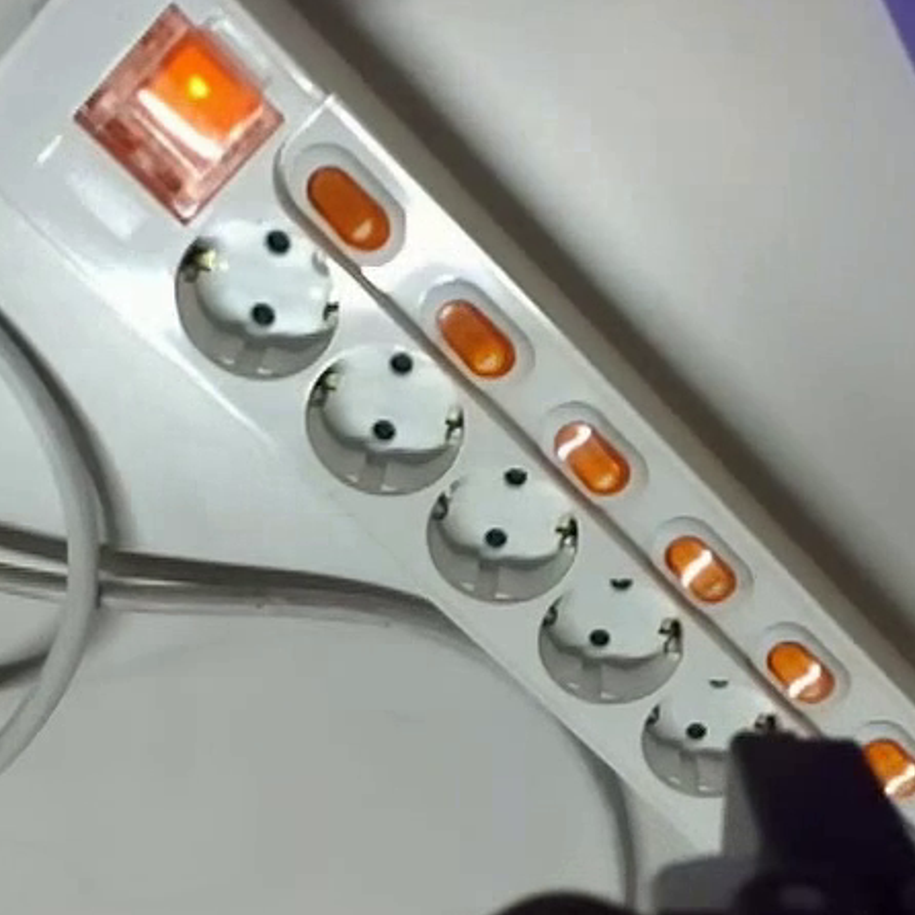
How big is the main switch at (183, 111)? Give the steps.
Physical size ~ 3.5 cm
Opposite edges: (129, 171), (234, 56)
Size in pixels = sqrt((234 - 129)**2 + (171 - 56)**2) = 156 px
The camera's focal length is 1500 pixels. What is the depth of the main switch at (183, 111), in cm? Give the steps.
Distance from the camera = focal length * physical size / size in pixels = 1500 * 3.5 / 156 = 33.7 cm
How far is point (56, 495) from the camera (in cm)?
43.0
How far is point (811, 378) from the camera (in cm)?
40.3
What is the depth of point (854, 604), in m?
0.44
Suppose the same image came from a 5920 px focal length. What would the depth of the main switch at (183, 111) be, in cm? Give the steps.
Distance from the camera = focal length * physical size / size in pixels = 5920 * 3.5 / 156 = 132.8 cm
